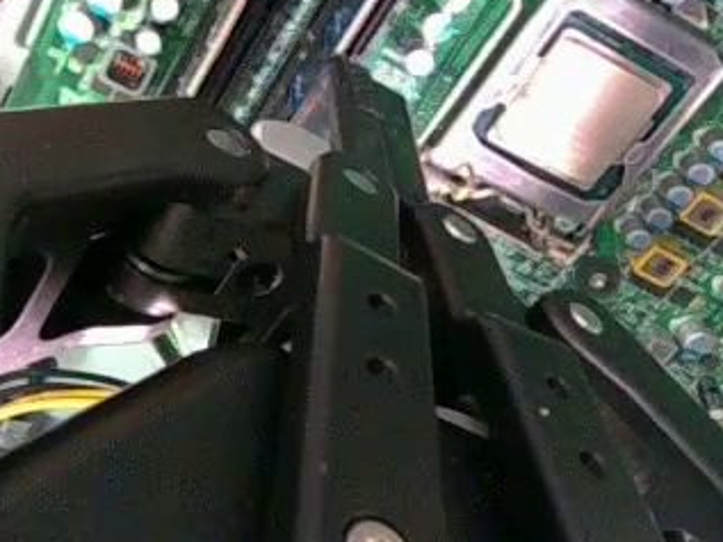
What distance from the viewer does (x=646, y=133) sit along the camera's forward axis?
21.7cm

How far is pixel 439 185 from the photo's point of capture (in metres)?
0.227

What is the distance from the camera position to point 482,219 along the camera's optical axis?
0.761ft

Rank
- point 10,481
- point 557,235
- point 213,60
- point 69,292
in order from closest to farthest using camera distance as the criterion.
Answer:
point 10,481 → point 69,292 → point 213,60 → point 557,235

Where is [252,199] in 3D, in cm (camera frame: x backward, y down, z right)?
(-11.8, -1.0, -1.4)

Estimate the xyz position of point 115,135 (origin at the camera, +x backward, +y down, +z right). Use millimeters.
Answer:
(-104, -16, -29)

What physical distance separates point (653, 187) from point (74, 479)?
18.8cm

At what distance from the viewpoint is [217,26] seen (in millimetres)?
184

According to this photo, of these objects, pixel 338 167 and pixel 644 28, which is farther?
pixel 644 28

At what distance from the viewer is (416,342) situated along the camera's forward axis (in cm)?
9.4

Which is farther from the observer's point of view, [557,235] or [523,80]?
[557,235]

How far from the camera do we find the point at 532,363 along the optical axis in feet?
0.333

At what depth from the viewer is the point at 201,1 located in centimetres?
19.0

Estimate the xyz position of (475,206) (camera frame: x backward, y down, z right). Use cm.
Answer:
(-23.0, -1.7, 2.8)

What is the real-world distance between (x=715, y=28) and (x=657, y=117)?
2.3 cm

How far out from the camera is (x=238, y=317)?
11.4cm

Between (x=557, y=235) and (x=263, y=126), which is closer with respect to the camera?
(x=263, y=126)

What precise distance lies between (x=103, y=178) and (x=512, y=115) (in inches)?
5.30

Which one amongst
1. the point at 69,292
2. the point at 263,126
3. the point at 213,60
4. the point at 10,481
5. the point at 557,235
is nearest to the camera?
the point at 10,481

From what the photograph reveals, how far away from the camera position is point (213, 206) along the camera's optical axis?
112mm

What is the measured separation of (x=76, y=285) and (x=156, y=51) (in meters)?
0.099

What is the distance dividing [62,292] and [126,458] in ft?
0.134

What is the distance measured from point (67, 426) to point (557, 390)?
2.06 inches
